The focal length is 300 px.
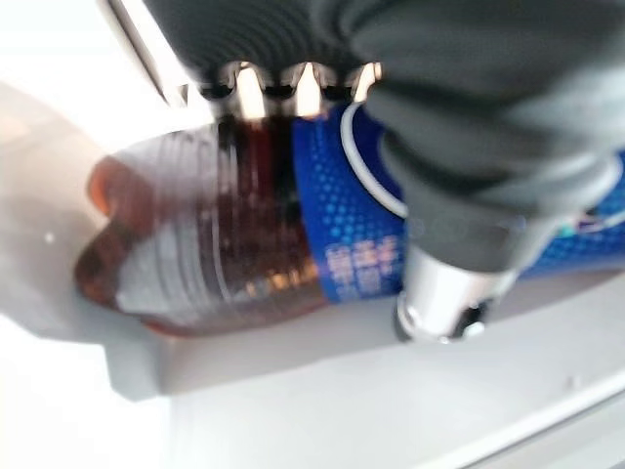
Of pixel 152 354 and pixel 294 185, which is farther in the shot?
pixel 152 354

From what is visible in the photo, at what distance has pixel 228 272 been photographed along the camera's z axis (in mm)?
91

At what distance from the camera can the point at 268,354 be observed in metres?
0.130

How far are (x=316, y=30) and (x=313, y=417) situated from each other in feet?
0.401

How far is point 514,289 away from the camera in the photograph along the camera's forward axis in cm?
13.0

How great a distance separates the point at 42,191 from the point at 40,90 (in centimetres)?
6.5

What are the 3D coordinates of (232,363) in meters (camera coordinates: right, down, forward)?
(-0.037, 0.048, 0.130)

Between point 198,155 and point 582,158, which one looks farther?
point 198,155

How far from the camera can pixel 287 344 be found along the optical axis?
13.1cm

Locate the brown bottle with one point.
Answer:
(215, 244)

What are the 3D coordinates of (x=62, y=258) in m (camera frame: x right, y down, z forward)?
(-0.092, 0.002, 0.109)

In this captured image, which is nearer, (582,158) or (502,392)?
(582,158)

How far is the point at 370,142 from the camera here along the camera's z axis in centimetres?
8.7

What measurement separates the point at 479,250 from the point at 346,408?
8.4 centimetres

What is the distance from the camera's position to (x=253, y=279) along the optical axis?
9.2 centimetres

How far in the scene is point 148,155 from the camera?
98 mm

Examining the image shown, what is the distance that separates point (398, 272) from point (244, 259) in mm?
46

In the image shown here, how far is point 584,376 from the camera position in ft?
0.379
